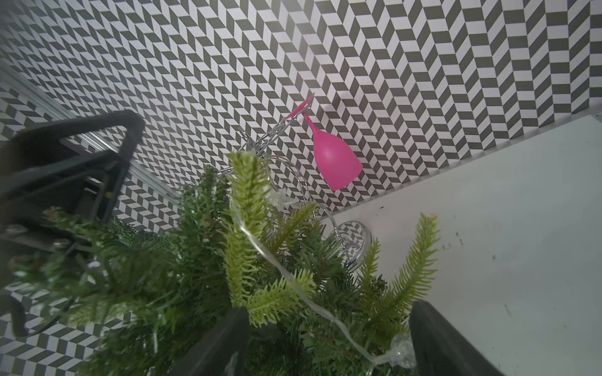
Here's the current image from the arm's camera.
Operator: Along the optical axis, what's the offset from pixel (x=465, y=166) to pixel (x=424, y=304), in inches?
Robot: -14.7
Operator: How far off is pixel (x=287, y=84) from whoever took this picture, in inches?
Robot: 18.5
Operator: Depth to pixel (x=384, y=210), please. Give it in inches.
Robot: 20.9
